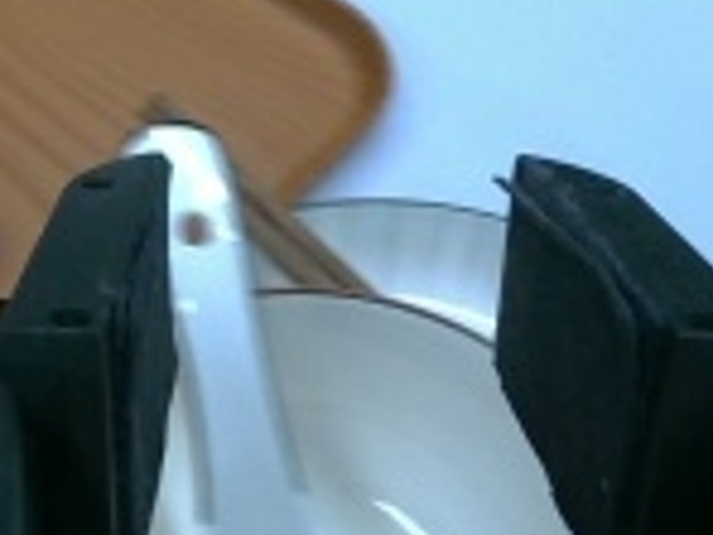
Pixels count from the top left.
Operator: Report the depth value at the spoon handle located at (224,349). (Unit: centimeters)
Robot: 18.1 centimeters
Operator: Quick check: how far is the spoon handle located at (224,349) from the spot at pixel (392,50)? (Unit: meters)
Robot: 0.173 meters
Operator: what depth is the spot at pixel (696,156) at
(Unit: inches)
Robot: 12.8 inches
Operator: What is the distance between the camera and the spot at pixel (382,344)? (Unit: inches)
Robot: 7.7 inches
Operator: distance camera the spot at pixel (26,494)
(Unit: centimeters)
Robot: 6.4 centimeters
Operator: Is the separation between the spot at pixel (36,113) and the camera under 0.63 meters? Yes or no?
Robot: yes
